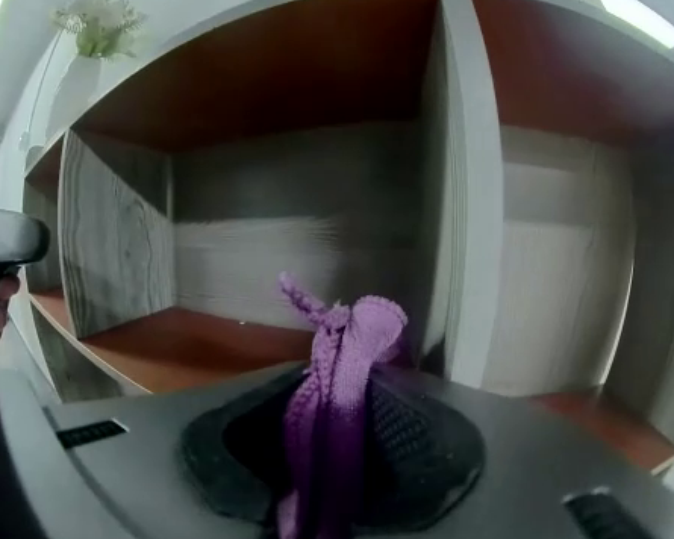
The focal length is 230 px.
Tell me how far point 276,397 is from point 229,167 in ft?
0.781

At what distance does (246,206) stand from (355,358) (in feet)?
0.669

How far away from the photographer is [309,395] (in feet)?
0.312

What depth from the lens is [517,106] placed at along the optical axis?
119 mm

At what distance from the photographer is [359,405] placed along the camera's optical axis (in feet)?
0.318

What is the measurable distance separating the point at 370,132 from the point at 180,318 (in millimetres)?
289

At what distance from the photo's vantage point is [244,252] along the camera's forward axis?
0.238 meters

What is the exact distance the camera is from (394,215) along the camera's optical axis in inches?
7.69

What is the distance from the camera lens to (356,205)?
0.663 ft

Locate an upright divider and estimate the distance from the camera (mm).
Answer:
(465, 193), 63 mm

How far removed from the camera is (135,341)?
17.4 cm

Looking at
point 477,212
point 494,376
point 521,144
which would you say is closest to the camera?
point 477,212

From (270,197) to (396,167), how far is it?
12.7 cm

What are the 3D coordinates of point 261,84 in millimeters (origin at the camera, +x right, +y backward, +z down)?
(-51, -120, -123)

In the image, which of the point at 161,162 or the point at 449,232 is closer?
the point at 449,232

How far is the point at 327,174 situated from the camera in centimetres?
20.3

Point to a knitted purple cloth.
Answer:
(340, 358)

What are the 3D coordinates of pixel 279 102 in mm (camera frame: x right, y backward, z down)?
(-45, -146, -128)
